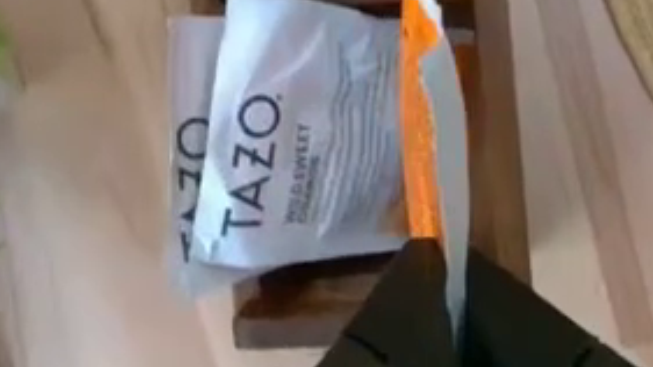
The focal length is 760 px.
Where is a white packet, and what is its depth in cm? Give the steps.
Location: (300, 177)
Opposite edges: (295, 261), (330, 5)
Apparent size = √((330 − 295)² + (261 − 5)²) = 258 px
Real size ≈ 6.2 cm
Distance = focal length × real size / apparent size = 760 × 6.2 / 258 = 18.3 cm
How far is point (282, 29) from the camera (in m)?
0.172
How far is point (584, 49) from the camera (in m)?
0.226
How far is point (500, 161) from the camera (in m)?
0.194
